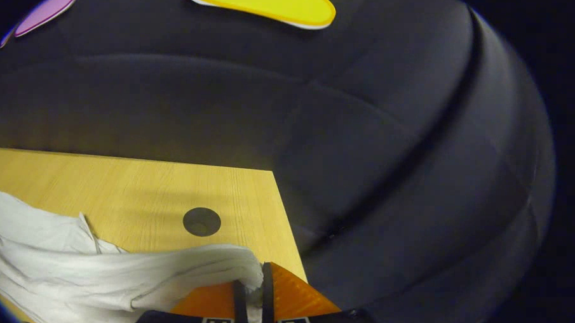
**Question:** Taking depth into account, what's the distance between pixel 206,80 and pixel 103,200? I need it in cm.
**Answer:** 21.0 centimeters

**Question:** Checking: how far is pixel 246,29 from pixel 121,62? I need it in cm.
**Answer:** 15.0 centimeters

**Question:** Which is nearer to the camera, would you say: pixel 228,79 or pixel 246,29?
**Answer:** pixel 246,29

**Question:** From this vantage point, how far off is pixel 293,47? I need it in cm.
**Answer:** 19.3 centimeters

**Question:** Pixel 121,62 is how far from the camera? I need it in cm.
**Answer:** 14.7 centimeters

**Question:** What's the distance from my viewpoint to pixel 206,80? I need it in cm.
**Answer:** 20.6 centimeters

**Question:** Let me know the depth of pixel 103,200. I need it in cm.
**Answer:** 16.6 centimeters

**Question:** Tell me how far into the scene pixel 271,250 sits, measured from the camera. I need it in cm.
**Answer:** 20.6 centimeters

